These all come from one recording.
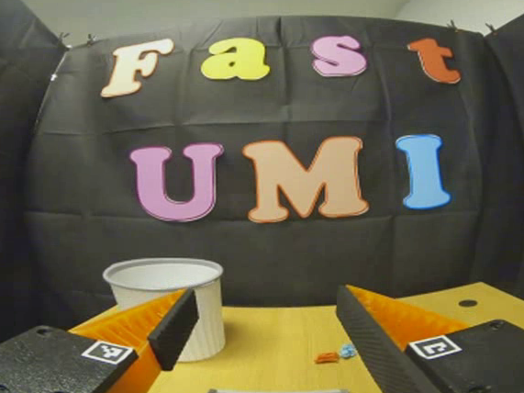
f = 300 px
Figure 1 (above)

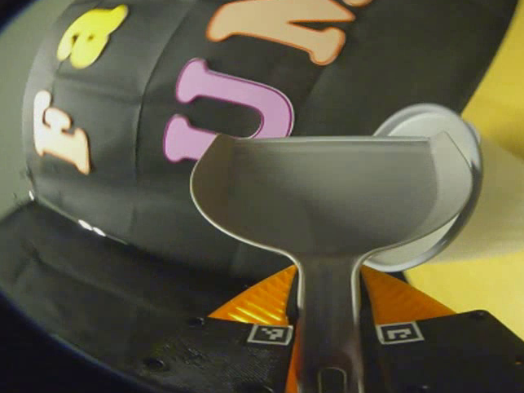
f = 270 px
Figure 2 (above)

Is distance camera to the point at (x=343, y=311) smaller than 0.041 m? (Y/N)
N
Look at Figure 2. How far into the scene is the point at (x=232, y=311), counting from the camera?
About 0.094 m from the camera.
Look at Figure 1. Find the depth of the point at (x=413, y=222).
I'd estimate 0.667 m.
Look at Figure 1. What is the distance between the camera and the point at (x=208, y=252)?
About 0.678 m from the camera.
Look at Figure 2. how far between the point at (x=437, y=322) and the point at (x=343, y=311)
They're about 0.036 m apart.
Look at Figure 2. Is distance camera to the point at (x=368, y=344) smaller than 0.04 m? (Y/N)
N
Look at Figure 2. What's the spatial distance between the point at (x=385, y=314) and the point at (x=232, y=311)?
Close to 0.057 m.
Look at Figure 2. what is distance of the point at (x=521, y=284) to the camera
It's 0.197 m away.
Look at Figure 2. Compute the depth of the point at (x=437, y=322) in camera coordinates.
I'd estimate 0.062 m.
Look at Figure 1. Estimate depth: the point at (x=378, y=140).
Somewhere near 0.667 m.
